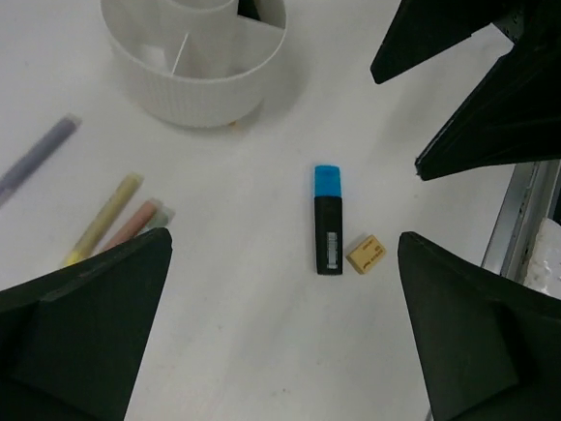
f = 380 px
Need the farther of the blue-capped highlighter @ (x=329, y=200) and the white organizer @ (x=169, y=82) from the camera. The blue-capped highlighter
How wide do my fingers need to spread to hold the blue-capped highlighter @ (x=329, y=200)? 2.5 centimeters
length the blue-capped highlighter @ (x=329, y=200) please 10.4 centimeters
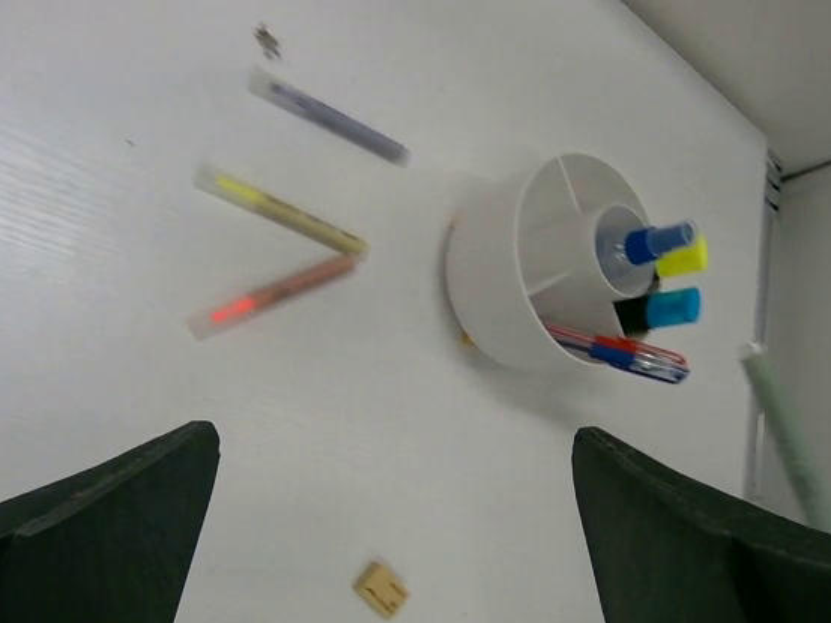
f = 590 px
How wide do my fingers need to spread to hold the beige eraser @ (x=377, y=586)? 2.4 centimeters
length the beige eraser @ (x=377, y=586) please 3.5 centimeters
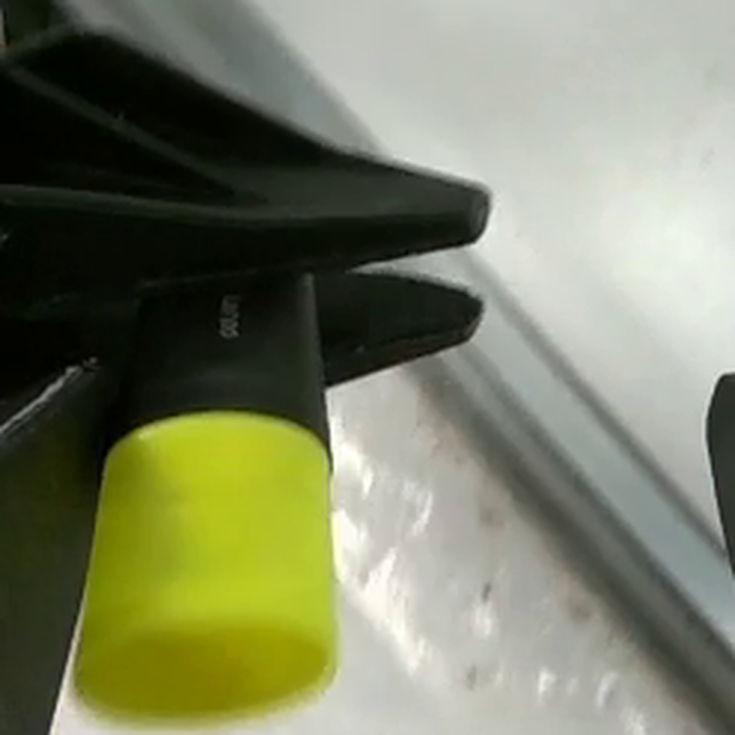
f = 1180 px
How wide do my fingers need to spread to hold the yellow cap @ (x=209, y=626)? 2.6 centimeters
